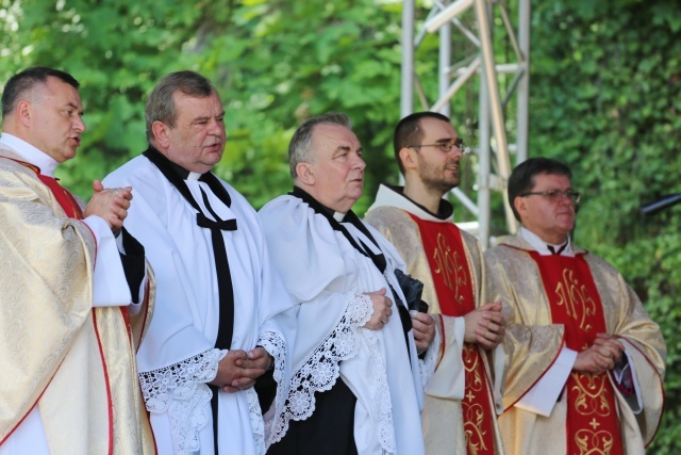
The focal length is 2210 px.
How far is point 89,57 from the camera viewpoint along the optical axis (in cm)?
2013

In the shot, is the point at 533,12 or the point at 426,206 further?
the point at 533,12

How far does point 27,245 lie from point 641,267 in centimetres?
1224

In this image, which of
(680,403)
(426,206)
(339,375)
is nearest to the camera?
(339,375)

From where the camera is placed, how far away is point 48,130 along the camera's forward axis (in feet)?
23.6

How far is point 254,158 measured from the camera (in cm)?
2050

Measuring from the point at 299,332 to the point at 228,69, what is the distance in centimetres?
1302

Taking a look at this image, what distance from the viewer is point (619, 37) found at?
63.4ft

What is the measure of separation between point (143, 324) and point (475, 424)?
3086 mm

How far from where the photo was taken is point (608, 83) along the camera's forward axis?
19598mm

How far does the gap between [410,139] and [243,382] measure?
309cm

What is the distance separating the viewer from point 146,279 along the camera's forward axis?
23.5ft

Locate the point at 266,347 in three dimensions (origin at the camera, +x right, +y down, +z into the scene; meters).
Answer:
(-0.26, 0.42, 7.75)

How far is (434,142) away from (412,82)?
286 centimetres

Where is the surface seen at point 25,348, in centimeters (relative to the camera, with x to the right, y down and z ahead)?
(-95, 37, 666)

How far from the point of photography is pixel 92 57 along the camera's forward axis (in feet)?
66.2

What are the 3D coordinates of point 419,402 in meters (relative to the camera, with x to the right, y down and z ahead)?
(0.32, 0.70, 8.82)

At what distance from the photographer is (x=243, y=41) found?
2086 cm

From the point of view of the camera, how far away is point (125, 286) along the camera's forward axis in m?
6.87

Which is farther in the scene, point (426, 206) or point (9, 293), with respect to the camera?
point (426, 206)

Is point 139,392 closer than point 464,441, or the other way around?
point 139,392

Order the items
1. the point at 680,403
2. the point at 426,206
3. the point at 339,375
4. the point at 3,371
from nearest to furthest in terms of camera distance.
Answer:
the point at 3,371 < the point at 339,375 < the point at 426,206 < the point at 680,403

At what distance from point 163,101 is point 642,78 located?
1148cm
